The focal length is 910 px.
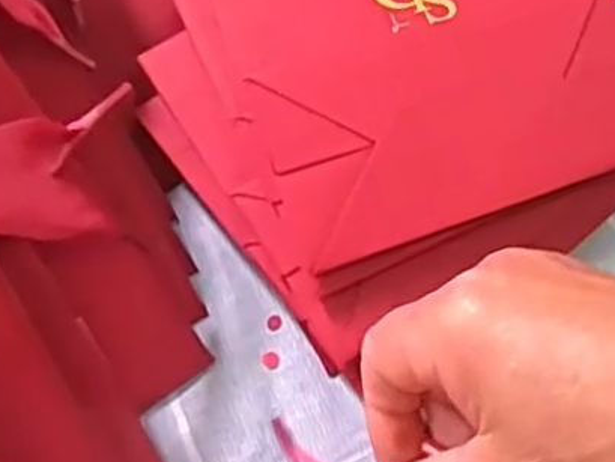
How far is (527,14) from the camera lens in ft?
1.039

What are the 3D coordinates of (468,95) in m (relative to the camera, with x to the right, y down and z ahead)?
(0.055, -0.046, 0.308)

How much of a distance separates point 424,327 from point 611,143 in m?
0.105

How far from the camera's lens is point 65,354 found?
11.07 inches

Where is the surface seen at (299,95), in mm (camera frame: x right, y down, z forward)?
(-2, -45, 302)

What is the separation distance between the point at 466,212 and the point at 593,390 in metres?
0.092

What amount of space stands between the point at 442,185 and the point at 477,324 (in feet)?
0.239

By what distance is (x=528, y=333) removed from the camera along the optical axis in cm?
23.2

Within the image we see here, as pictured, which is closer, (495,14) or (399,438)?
(399,438)

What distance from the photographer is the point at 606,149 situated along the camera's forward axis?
30.4 centimetres

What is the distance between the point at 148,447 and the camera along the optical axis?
30.2 cm

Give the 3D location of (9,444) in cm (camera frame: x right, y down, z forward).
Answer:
(-7.8, 5.6, 26.5)

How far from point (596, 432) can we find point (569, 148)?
11.6cm

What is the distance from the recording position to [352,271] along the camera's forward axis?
296 mm

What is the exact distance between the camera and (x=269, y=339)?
0.324m

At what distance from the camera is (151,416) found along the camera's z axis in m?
0.319

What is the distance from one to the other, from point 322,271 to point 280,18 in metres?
0.091

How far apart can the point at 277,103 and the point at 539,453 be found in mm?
139

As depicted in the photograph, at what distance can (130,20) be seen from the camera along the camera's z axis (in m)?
0.367
